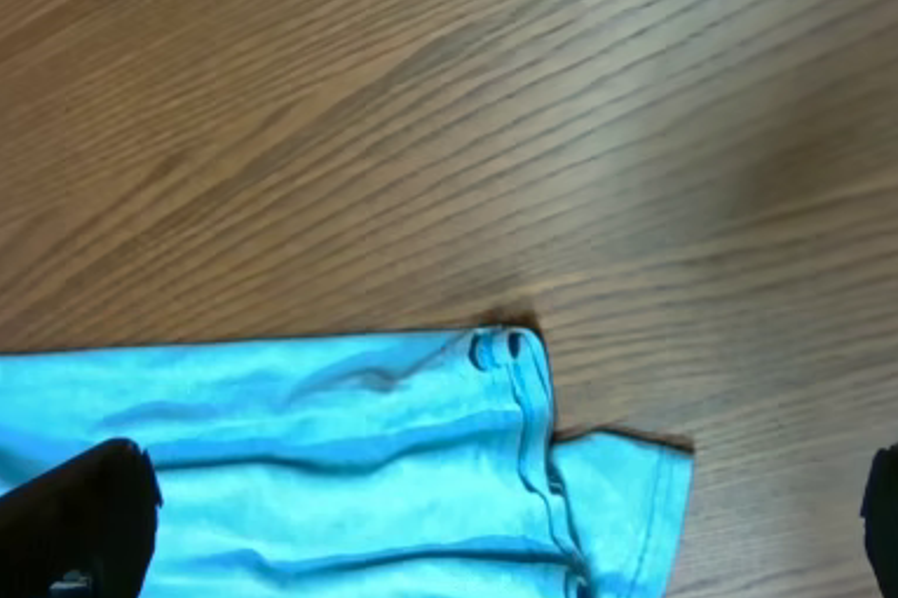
Need to align with the blue cloth @ x=378, y=500: what's my horizontal and vertical correction? No need to be exact.
left: 7 cm / down: 23 cm

From the fingertips, how far forward (along the gripper axis) is the blue cloth @ x=378, y=500? No need to be exact.
22 cm

